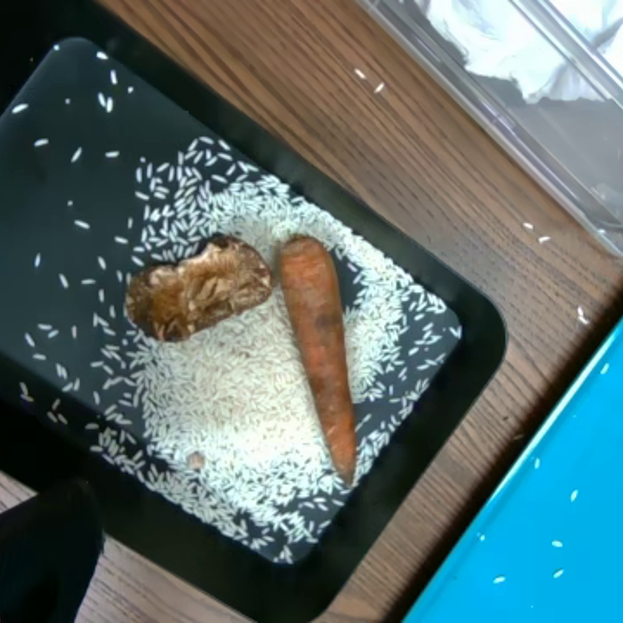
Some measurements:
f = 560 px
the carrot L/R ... left
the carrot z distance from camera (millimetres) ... 267
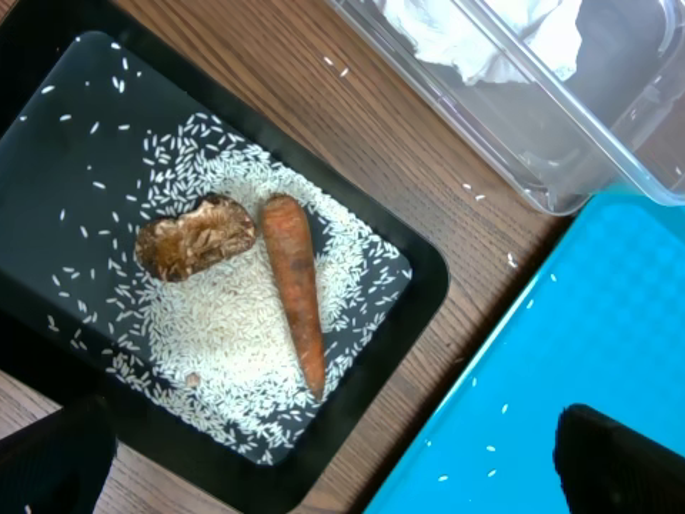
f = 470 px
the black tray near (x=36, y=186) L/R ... left
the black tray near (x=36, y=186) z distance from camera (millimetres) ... 265
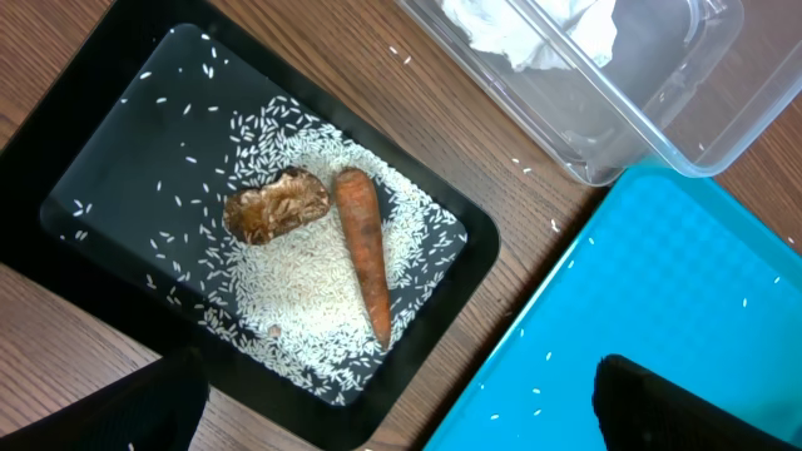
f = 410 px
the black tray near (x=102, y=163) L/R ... left
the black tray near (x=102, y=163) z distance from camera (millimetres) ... 261
